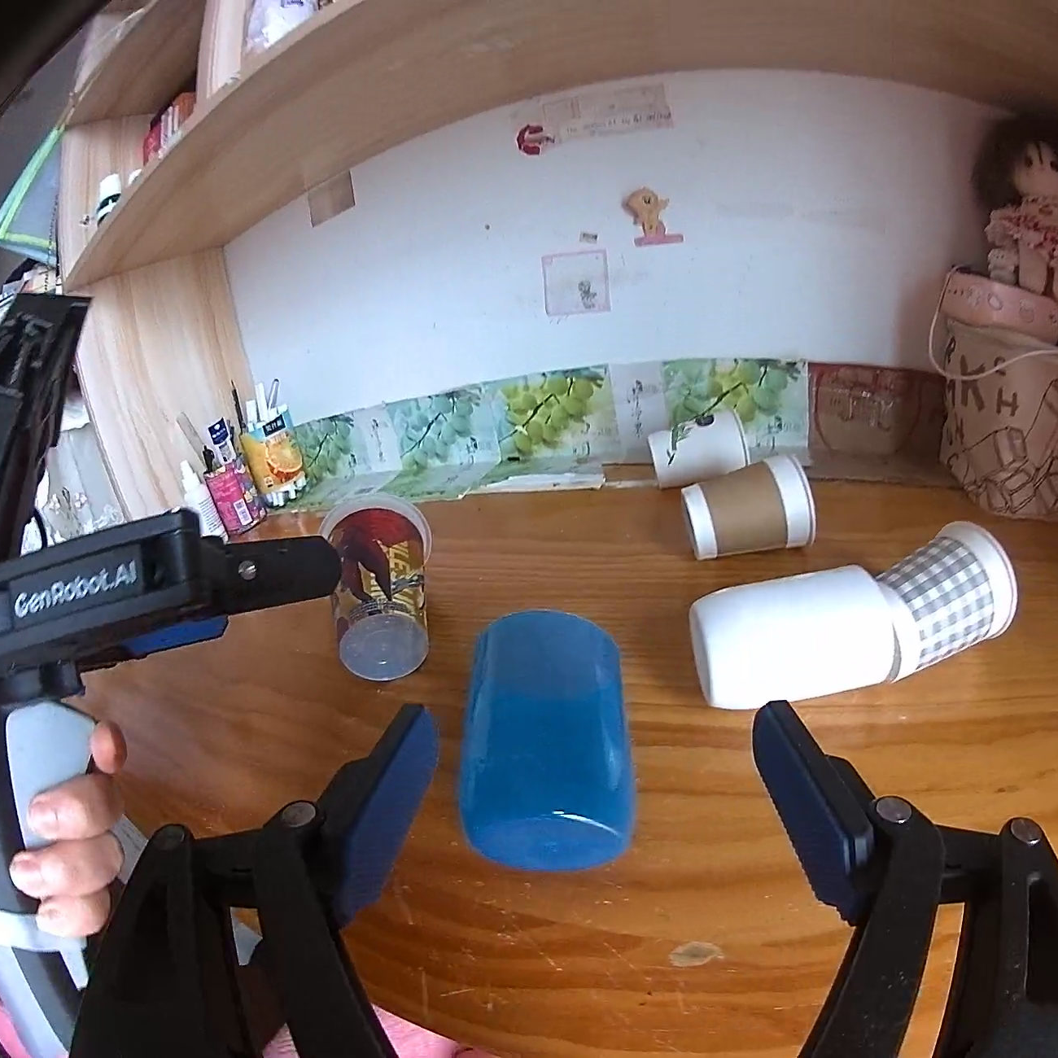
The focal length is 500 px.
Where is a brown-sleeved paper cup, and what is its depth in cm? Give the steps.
Pixel: (749, 507)
Edge pixels: (742, 467), (755, 551)
Apparent size = sqrt((755 - 742)**2 + (551 - 467)**2) = 85 px
Real size ~ 5.9 cm
Distance = focal length * real size / apparent size = 500 * 5.9 / 85 = 34.7 cm
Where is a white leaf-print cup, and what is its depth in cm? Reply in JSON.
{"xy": [701, 448], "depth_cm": 43.0}
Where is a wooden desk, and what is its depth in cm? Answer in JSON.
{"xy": [998, 774], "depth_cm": 16.7}
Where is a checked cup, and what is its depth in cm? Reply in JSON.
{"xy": [948, 598], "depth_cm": 20.2}
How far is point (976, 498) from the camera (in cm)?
37.0
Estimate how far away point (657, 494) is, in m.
0.46
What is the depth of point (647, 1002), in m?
0.13
